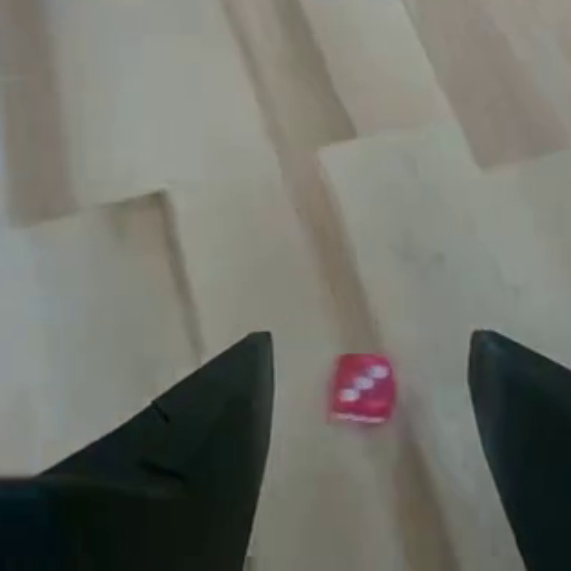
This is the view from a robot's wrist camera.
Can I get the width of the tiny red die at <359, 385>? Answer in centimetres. 1.5
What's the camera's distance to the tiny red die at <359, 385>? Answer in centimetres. 13.1
